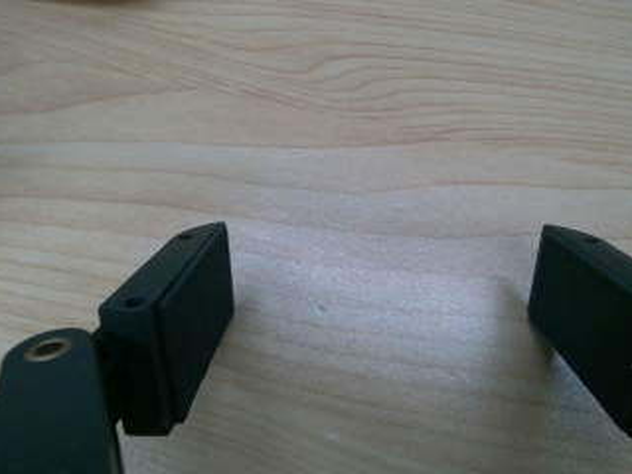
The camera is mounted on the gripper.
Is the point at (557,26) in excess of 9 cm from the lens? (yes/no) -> yes
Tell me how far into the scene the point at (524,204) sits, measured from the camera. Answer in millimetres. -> approx. 113 mm
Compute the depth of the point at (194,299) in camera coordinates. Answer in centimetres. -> approx. 7.3 cm
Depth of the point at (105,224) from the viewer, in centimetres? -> approx. 11.8 cm
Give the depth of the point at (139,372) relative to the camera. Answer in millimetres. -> approx. 63 mm
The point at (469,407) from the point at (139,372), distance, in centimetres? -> approx. 6.6 cm
